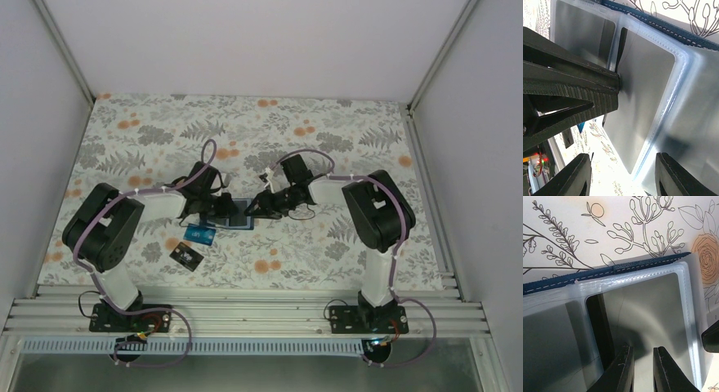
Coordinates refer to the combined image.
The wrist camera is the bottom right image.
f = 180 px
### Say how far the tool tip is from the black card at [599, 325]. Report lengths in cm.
2.9

